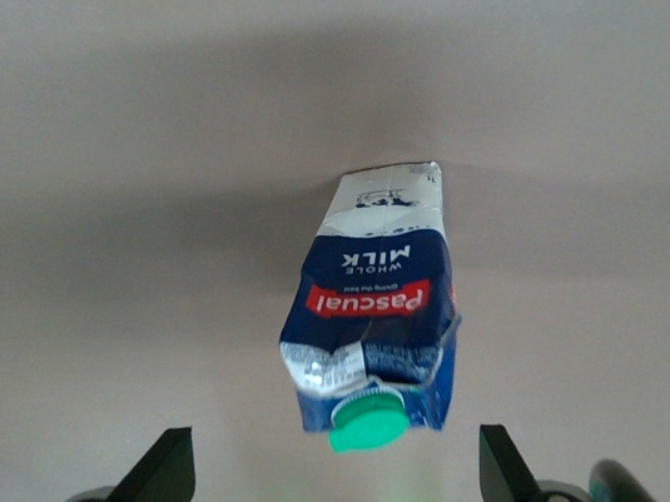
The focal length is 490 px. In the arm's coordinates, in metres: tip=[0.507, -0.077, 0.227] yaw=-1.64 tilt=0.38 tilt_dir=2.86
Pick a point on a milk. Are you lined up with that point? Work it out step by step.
Milk: at (372, 317)
Where the gripper would land: (347, 369)
Gap right in the image ≈ 0.008 m
Gap up in the image ≈ 0.010 m
Image right, in the arm's axes = (cos(yaw), sin(yaw)) = (cos(-1.64), sin(-1.64)) = (-0.069, -0.998)
Image up, in the arm's axes = (-sin(yaw), cos(yaw)) = (0.998, -0.069)
Move = gap right × image right + gap up × image up = 0.008 × (-0.069, -0.998) + 0.010 × (0.998, -0.069) = (0.009, -0.009) m
Target = tip + move = (0.507, -0.077) + (0.009, -0.009) = (0.516, -0.086) m
Length of the move = √(0.009² + (-0.009)²) = 0.013 m
Lined up (within 0.02 m)? 0.013 < 0.02, so yes
